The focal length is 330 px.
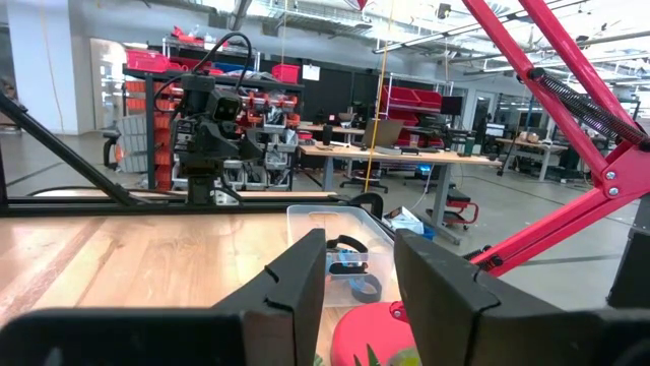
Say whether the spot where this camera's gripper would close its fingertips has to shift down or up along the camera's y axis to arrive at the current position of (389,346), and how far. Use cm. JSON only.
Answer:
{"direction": "down", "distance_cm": 13.7}

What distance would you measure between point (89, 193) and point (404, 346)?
0.75 metres

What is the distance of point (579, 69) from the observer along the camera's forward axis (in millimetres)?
237

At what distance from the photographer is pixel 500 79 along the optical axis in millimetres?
5481

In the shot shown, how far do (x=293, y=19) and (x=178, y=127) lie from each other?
4.95 m

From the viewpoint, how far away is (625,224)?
3.90m

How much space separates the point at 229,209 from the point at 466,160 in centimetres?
256.2

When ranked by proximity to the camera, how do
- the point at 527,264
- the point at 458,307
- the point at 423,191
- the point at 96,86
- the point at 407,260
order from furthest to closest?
1. the point at 96,86
2. the point at 423,191
3. the point at 527,264
4. the point at 407,260
5. the point at 458,307

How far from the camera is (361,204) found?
2.733 ft

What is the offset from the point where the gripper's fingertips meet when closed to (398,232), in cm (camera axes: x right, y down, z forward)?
(1.2, -0.4, -0.8)

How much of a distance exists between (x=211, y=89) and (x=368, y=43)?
502.4cm

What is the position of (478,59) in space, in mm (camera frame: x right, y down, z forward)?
(2499, -2056, 5325)

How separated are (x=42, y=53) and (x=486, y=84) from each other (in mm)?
6622

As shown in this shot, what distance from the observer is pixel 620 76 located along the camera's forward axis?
4940 mm

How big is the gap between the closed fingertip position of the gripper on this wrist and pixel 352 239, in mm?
464

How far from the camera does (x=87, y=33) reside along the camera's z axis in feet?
14.86

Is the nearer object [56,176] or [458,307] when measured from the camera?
[458,307]

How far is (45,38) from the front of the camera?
14.050 feet

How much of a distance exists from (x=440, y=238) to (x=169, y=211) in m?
2.67

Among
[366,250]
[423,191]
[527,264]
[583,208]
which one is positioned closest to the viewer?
[583,208]

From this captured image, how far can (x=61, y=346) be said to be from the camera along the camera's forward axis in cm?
3.6

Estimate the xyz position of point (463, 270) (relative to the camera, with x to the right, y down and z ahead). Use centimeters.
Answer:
(3.1, 1.9, 7.3)

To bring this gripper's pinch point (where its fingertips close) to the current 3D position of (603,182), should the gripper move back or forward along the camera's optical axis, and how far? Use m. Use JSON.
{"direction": "forward", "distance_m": 0.156}

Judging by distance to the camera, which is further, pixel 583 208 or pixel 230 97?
pixel 230 97

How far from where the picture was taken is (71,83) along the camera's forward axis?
4520 mm

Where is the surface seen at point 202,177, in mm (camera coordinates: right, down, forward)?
(-270, -17, 715)
